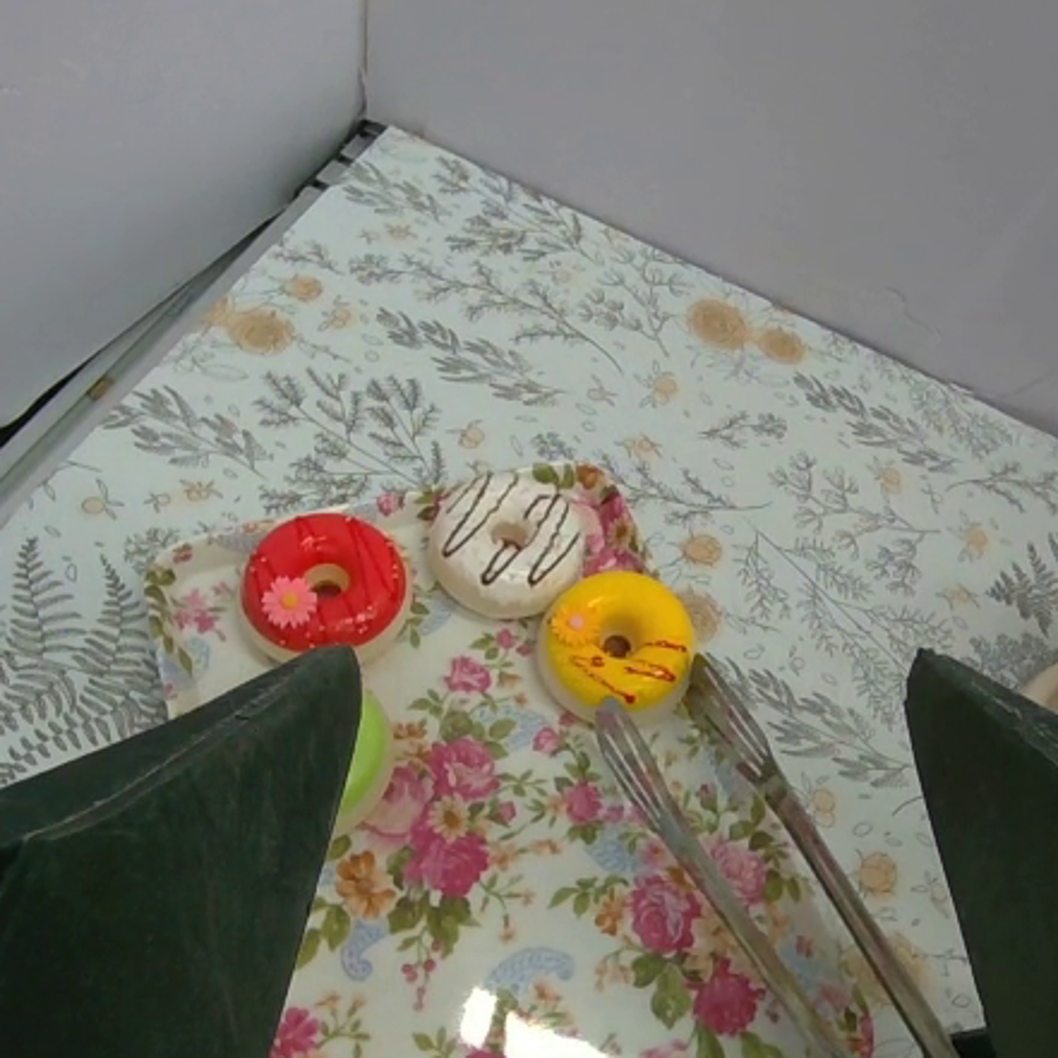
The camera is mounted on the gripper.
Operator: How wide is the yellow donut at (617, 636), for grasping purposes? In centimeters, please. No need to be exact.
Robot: 7 centimeters
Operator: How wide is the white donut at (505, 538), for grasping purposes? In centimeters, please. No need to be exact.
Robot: 7 centimeters
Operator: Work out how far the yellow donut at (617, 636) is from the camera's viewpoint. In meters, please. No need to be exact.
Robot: 0.41 meters
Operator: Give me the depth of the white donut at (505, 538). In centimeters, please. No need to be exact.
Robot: 41 centimeters
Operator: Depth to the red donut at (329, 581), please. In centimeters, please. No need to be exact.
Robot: 40 centimeters
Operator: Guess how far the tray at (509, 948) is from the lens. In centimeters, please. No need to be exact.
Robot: 35 centimeters
